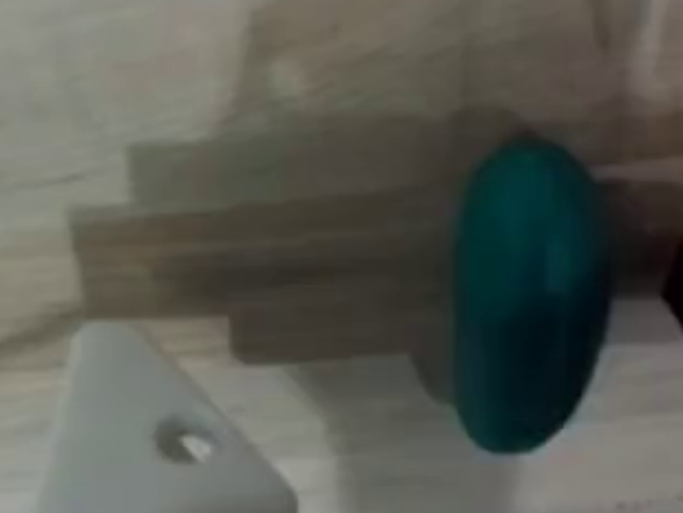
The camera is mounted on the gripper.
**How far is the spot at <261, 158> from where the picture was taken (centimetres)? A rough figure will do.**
15 cm

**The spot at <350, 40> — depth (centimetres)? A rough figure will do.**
14 cm

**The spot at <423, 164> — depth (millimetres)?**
154 mm

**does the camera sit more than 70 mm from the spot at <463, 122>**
Yep

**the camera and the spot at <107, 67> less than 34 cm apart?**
Yep

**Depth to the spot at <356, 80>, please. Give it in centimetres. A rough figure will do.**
14 cm

